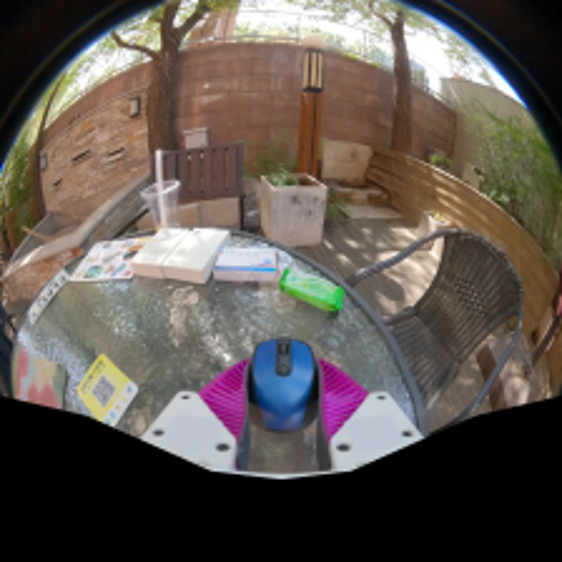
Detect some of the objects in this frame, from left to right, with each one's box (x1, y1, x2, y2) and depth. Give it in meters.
- white paper box: [130, 228, 231, 284], 0.330 m
- clear plastic cup: [140, 181, 181, 231], 0.366 m
- brown wooden chair: [163, 143, 243, 231], 0.910 m
- white paper box: [213, 248, 278, 281], 0.324 m
- stone planter: [258, 173, 329, 246], 1.542 m
- green plastic packet: [278, 268, 344, 311], 0.292 m
- stone planter: [416, 211, 452, 256], 1.837 m

